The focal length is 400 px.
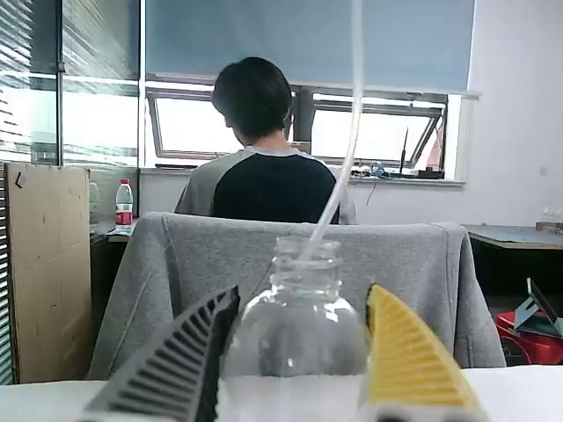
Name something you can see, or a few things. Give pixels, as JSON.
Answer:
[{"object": "bottle", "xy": [295, 338]}]

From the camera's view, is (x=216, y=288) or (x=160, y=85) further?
(x=160, y=85)

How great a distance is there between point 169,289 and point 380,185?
1.92m

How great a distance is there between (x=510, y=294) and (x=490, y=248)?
0.26m

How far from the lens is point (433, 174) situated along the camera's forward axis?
2.35 meters

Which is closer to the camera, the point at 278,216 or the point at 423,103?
the point at 278,216

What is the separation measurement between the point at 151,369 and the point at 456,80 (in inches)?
96.39

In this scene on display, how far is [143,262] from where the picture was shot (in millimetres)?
488

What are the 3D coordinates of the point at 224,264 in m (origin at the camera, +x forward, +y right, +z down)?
(0.493, -0.071, 0.065)

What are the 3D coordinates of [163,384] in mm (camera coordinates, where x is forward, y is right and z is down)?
(80, -24, 35)

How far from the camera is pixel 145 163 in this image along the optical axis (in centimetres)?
194.4

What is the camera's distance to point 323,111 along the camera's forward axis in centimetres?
225.6

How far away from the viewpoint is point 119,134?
1.55 meters

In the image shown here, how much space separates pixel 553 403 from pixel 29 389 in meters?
0.58

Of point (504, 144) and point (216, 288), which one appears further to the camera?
point (504, 144)

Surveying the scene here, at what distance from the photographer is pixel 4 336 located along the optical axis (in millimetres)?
790

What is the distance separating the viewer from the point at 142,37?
181.7 centimetres

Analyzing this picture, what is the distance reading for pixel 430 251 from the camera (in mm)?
542
